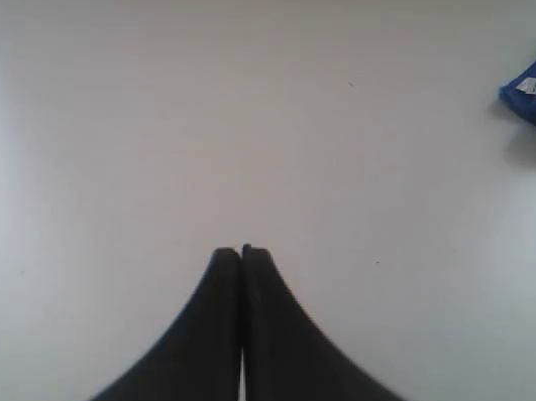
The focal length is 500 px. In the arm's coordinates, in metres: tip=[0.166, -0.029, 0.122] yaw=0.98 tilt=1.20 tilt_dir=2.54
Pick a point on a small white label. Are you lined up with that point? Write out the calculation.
Small white label: at (533, 86)
Where the gripper would land if lowered vertically: below the picture
Error right in the picture: about 0.214 m
Error up in the picture: about 0.230 m
Picture right, in the arm's axes = (cos(yaw), sin(yaw)) = (cos(0.98), sin(0.98)) = (0.557, 0.830)
Picture up, in the arm's axes = (-sin(yaw), cos(yaw)) = (-0.830, 0.557)
Move = error right * picture right + error up * picture up = 0.214 * (0.557, 0.830) + 0.230 * (-0.830, 0.557) = (-0.072, 0.306) m
New position = tip + move = (0.166, -0.029) + (-0.072, 0.306) = (0.094, 0.277) m
Distance to move = sqrt((-0.072)^2 + 0.306^2) = 0.314 m
Lined up (within 0.02 m)? 0.314 >= 0.02, so no
